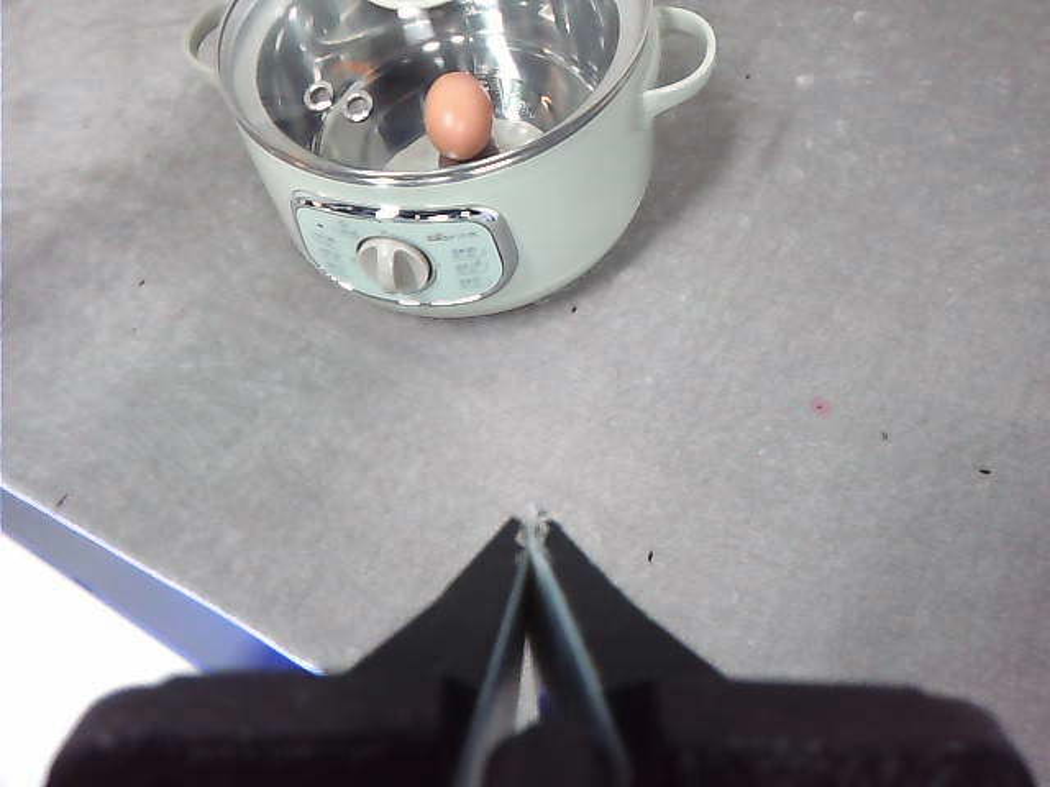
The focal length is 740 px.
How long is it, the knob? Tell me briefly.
Probably 4.0 cm.
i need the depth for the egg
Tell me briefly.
Its depth is about 43.8 cm.
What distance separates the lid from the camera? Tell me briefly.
Roughly 46.1 cm from the viewpoint.
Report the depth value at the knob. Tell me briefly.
38.2 cm or so.
